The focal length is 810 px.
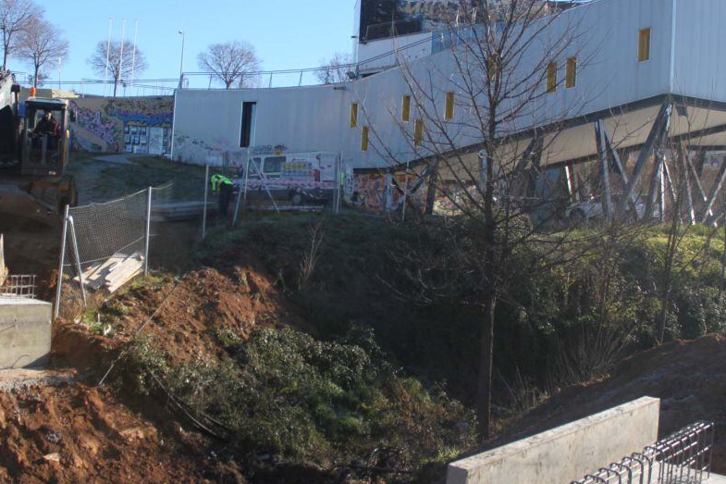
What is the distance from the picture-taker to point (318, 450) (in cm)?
1180

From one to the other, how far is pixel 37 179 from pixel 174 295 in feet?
16.1

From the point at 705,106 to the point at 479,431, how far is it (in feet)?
47.9

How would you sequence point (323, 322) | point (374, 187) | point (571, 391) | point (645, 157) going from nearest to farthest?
point (571, 391) → point (323, 322) → point (645, 157) → point (374, 187)

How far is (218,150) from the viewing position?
125ft

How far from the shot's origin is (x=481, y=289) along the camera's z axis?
33.7ft

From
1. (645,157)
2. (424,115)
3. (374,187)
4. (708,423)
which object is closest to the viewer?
(708,423)

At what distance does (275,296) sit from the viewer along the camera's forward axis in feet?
53.7

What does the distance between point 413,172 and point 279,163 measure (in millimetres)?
16625

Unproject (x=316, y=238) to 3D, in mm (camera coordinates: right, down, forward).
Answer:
(-1087, -88, 18863)

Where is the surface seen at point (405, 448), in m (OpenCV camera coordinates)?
(0.64, 3.12, 12.32)

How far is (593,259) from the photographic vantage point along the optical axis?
653 inches

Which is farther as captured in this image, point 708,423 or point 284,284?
point 284,284

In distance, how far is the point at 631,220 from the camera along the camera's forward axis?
1535cm

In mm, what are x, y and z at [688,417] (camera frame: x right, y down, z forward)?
(3941, 2128, 10011)

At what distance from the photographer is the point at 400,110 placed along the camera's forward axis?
27.2 m

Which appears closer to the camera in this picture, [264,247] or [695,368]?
[695,368]

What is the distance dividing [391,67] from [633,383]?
871 inches

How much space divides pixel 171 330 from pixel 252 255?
14.5ft

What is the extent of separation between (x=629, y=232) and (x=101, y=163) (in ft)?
91.9

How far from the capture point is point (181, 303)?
1426 centimetres

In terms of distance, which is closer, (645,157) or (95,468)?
(95,468)

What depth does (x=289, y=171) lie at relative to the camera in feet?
84.2
